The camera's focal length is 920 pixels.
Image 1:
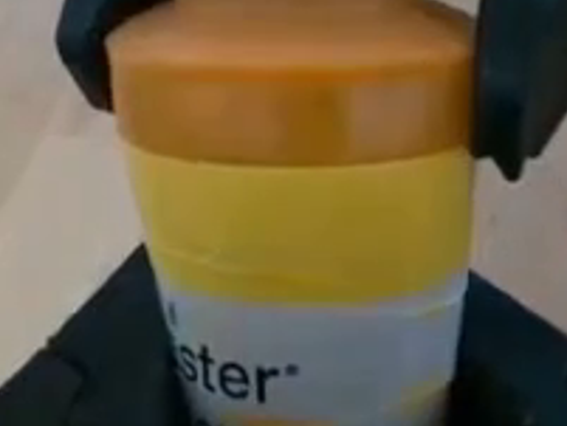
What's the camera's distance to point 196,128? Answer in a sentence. The estimated depth of point 196,128 from the camera is 2.6 in.
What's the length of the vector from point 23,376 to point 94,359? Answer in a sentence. Going straight from point 23,376 to point 94,359 covers 0.2 in.
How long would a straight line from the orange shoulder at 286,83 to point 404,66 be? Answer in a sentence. Going straight from the orange shoulder at 286,83 to point 404,66 covers 0.3 in.
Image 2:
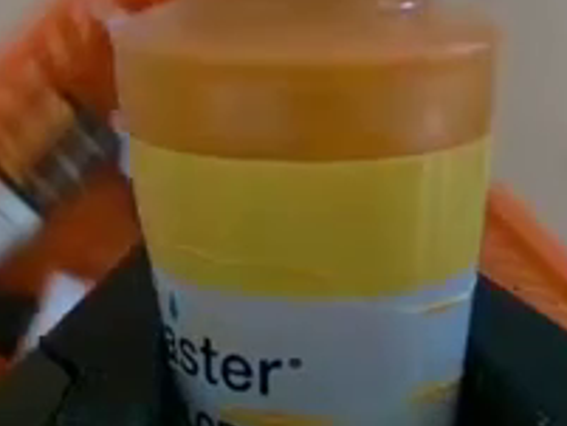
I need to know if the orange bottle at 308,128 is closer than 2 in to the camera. no
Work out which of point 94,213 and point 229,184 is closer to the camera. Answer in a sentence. In the depth comparison of point 94,213 and point 229,184, the closer one is point 229,184.
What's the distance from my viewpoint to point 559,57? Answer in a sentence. Point 559,57 appears at a camera distance of 9.7 in.
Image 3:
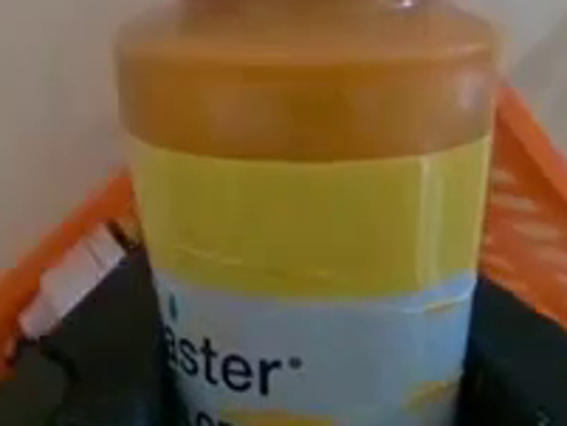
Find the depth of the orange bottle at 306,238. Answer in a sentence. The camera is separated from the orange bottle at 306,238 by 2.7 in.
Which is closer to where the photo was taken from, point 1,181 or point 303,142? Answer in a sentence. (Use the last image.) Between point 1,181 and point 303,142, the one closer to the camera is point 303,142.
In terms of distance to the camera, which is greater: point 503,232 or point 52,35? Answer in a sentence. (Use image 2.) Of point 503,232 and point 52,35, the one sitting further away is point 503,232.
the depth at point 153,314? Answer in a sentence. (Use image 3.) Seen from the camera, point 153,314 lies at a depth of 3.3 in.
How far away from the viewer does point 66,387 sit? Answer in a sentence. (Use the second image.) The distance from the camera to point 66,387 comes out to 2.7 in.
